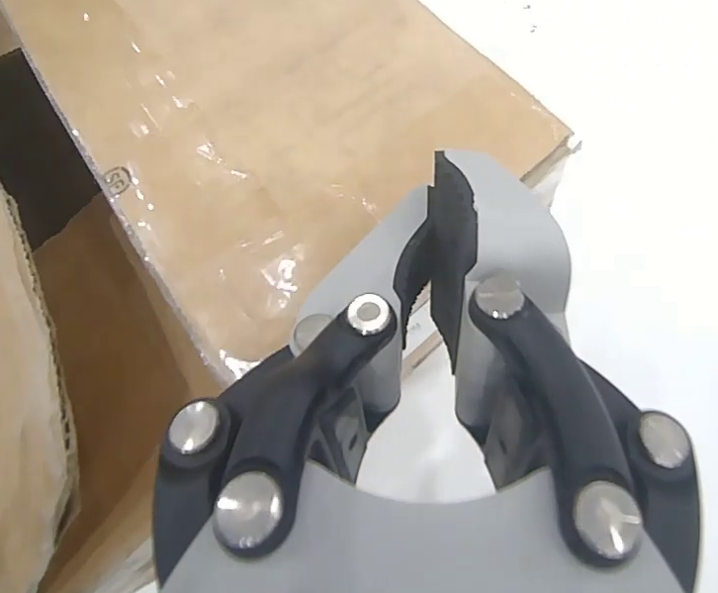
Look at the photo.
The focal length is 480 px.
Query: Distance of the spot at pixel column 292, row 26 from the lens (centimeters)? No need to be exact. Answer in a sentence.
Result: The camera is separated from the spot at pixel column 292, row 26 by 16 cm.
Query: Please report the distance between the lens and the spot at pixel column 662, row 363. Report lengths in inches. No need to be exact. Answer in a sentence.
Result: From the viewpoint of this photo, the spot at pixel column 662, row 363 is 10 in away.
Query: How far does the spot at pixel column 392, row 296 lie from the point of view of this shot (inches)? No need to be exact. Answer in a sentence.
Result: The spot at pixel column 392, row 296 appears at a camera distance of 4 in.
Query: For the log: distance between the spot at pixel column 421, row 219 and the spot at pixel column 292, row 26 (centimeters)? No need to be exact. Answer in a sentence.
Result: The vector from the spot at pixel column 421, row 219 to the spot at pixel column 292, row 26 has a length of 10 cm.
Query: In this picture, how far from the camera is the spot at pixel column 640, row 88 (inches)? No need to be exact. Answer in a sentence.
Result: In camera coordinates, the spot at pixel column 640, row 88 has a depth of 11 in.
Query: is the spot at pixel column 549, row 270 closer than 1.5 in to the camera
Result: No.
